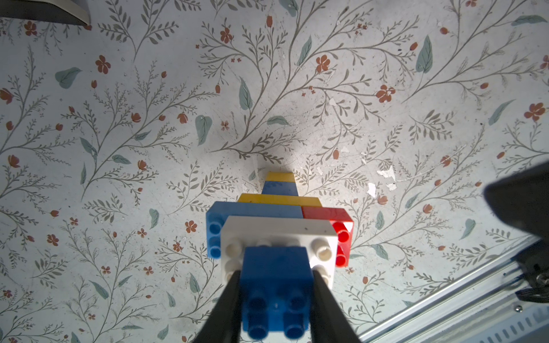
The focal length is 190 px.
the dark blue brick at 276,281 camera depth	7.7 cm.
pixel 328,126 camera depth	22.1 cm.
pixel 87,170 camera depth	24.2 cm.
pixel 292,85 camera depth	21.3 cm.
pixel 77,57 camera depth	21.4 cm.
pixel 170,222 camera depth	25.4 cm.
